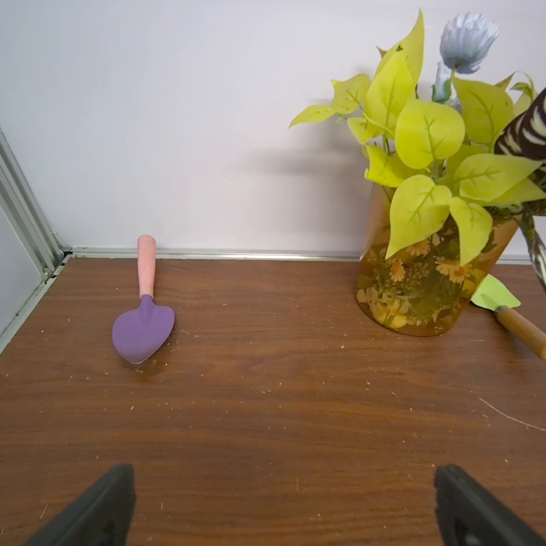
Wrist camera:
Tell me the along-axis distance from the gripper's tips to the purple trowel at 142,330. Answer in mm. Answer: approx. 253 mm
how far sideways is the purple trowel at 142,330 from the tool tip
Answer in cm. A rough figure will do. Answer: 17 cm to the left
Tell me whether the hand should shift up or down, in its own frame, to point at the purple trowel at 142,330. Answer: down
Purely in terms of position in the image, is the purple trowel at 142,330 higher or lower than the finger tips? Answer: higher
